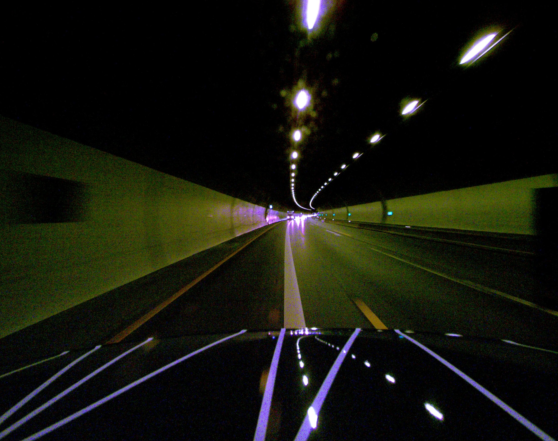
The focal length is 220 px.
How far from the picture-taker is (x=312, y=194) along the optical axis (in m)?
72.6

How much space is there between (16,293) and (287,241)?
1151 cm

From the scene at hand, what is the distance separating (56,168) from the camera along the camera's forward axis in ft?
12.7

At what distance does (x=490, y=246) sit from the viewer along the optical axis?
3217 millimetres

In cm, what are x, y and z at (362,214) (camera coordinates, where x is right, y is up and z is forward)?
(1460, 105, 3835)

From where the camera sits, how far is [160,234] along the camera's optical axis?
286 inches

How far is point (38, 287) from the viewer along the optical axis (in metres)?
3.65

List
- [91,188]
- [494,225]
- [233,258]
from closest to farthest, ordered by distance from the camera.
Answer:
1. [494,225]
2. [91,188]
3. [233,258]

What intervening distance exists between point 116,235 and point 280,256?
5.51 m

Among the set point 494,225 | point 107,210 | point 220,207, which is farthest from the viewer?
point 220,207

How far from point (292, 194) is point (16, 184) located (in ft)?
189

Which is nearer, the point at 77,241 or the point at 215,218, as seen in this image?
the point at 77,241

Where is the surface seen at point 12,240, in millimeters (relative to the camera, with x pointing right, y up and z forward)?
(-3955, -294, 3381)

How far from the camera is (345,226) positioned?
964 inches

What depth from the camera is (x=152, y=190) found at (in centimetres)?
669

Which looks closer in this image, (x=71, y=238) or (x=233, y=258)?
(x=71, y=238)

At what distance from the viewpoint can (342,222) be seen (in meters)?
30.1

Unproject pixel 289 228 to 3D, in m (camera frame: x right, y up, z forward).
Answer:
(1.29, -0.93, 26.68)

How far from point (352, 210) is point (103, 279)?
44.9 m

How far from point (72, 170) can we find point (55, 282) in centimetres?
200

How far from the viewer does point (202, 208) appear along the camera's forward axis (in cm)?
1076

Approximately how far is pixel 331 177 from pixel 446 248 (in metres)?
34.1

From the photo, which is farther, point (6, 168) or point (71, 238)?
point (71, 238)
